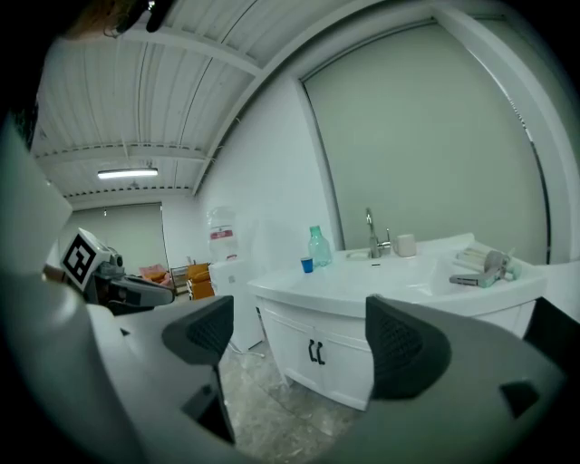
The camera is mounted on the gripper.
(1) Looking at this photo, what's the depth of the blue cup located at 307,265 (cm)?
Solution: 71.0 cm
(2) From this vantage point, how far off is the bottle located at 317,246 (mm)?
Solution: 789 mm
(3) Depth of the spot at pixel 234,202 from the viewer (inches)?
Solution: 72.9 in
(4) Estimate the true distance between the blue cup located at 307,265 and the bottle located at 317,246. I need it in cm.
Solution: 14.2 cm
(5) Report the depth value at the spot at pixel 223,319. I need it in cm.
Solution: 7.0 cm
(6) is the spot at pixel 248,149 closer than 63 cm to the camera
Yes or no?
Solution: no
